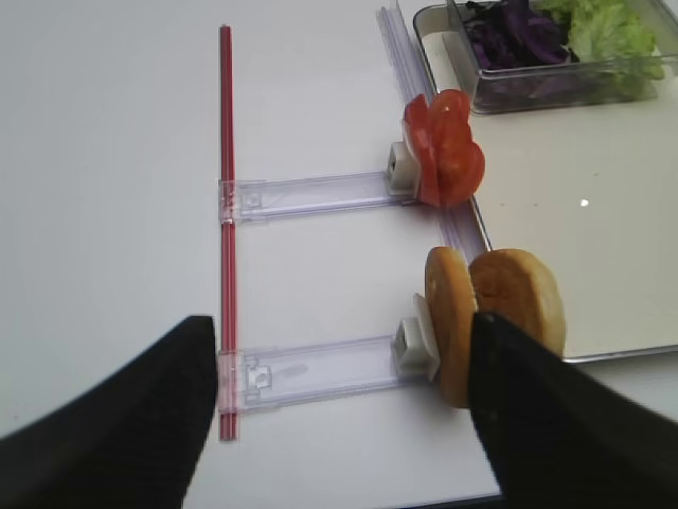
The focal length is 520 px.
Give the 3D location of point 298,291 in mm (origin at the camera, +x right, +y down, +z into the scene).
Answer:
(-30, 43, 366)

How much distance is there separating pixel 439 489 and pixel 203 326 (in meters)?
0.244

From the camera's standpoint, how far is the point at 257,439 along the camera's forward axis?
312mm

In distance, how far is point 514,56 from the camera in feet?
1.502

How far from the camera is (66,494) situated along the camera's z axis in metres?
0.057

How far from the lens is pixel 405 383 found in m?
0.331

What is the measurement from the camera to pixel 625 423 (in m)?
0.072

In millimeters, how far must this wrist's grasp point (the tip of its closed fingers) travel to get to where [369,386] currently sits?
221

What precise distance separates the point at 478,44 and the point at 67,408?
1.529ft

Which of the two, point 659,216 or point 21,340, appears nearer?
point 21,340

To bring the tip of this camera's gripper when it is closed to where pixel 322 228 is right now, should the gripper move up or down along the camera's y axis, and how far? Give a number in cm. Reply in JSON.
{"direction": "up", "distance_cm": 2.9}

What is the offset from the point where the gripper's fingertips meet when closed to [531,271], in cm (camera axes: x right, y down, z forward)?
(10.1, -0.6, 15.6)

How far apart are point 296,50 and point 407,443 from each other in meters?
0.369

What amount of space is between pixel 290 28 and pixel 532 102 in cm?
24.6

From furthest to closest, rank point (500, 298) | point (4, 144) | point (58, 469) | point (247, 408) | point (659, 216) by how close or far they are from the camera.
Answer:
1. point (4, 144)
2. point (659, 216)
3. point (247, 408)
4. point (500, 298)
5. point (58, 469)

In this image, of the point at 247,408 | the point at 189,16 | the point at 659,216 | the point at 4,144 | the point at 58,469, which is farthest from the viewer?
the point at 189,16

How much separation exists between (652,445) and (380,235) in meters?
0.328

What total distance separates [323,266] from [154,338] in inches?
4.88

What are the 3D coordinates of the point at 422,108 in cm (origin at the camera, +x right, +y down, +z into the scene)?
(6.0, -8.9, 38.0)

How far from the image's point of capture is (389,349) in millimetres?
343

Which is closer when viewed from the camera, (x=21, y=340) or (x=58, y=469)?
(x=58, y=469)

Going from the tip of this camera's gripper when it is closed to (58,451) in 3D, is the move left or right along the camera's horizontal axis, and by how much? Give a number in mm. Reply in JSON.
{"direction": "left", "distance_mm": 36}

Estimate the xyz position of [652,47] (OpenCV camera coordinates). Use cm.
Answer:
(27.5, -16.1, 46.1)

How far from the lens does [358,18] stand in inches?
21.07

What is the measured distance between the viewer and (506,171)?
425 millimetres

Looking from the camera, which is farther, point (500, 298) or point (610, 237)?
point (610, 237)

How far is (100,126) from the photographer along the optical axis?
44.8 centimetres
